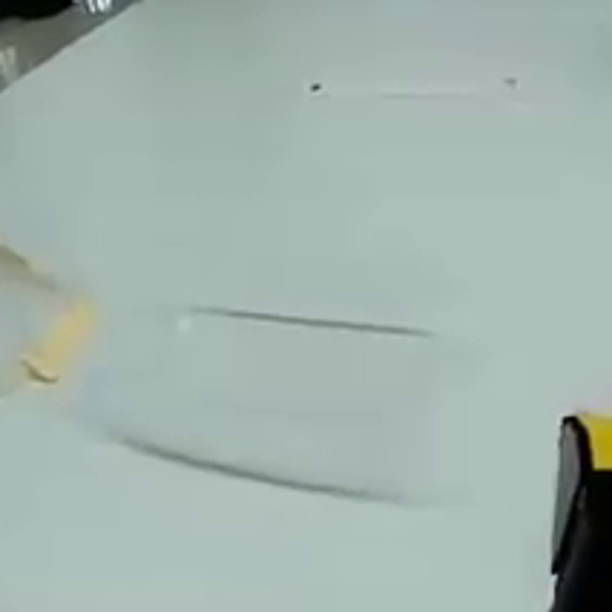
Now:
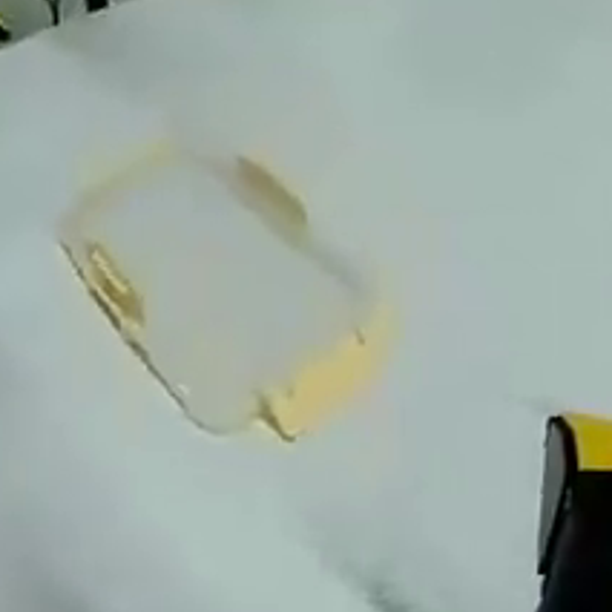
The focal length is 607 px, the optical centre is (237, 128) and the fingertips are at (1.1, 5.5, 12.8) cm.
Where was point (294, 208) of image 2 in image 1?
[44, 275]
